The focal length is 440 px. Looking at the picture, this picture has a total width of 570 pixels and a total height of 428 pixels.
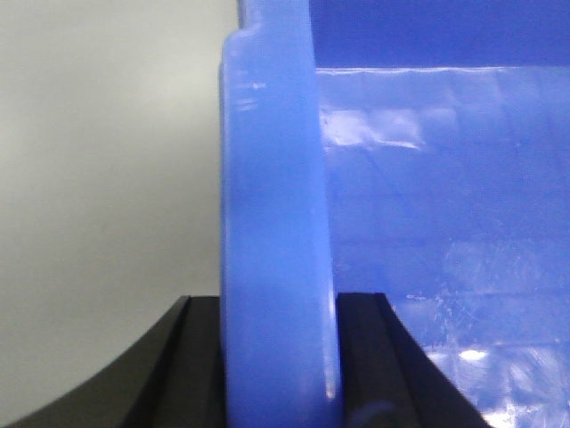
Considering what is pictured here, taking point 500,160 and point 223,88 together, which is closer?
point 223,88

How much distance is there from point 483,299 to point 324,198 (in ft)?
0.711

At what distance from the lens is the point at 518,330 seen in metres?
0.256

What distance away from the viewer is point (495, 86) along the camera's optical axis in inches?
11.77

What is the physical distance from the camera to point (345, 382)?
0.249 feet

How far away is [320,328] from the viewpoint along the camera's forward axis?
7.5 centimetres

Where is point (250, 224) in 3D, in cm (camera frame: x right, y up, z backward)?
(-0.4, -0.5, -7.9)

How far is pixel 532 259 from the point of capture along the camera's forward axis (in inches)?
10.58

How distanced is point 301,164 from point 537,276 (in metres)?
0.244

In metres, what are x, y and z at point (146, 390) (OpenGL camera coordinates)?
(-0.020, -0.030, -0.070)

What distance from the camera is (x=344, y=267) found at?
0.259 meters

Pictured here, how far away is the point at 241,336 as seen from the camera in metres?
0.076

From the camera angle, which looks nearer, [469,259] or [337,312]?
[337,312]

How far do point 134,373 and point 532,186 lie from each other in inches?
11.05

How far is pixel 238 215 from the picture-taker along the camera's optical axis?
80mm

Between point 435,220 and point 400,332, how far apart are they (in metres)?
0.196

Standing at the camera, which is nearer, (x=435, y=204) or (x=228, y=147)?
(x=228, y=147)

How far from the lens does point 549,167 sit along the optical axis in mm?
287

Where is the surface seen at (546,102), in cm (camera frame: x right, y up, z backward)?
(18.1, 6.3, -29.9)

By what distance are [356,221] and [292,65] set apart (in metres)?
0.190

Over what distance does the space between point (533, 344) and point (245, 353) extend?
242 mm
